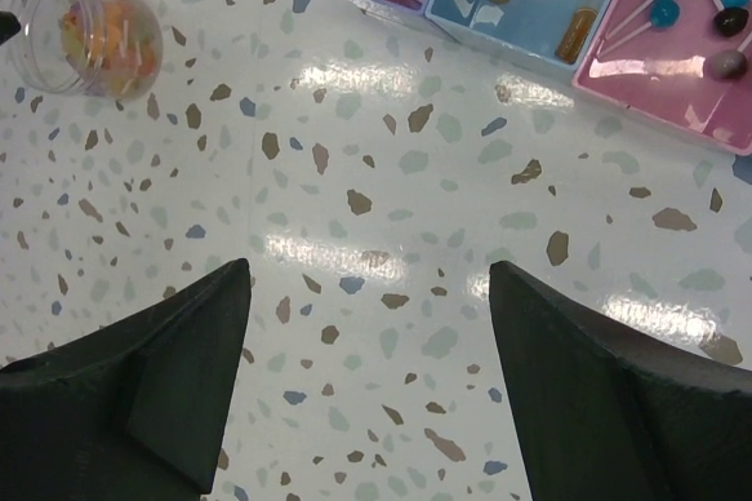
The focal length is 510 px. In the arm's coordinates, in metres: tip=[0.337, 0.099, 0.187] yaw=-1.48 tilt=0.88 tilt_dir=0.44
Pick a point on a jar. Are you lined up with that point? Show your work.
Jar: at (85, 40)
Spot straight below the gripper: (478, 220)
Gap right in the image ≈ -0.248 m
Gap up in the image ≈ 0.117 m
Image right, in the arm's axes = (cos(yaw), sin(yaw)) = (cos(-1.48), sin(-1.48)) = (0.091, -0.996)
Image up, in the arm's axes = (-sin(yaw), cos(yaw)) = (0.996, 0.091)
Move = gap right · image right + gap up · image up = -0.248 · (0.091, -0.996) + 0.117 · (0.996, 0.091) = (0.094, 0.258) m
Target = tip + move = (0.337, 0.099) + (0.094, 0.258) = (0.431, 0.357) m
Length of the move = √(0.094² + 0.258²) = 0.275 m
Lined up (within 0.02 m)? 0.275 ≥ 0.02, so no
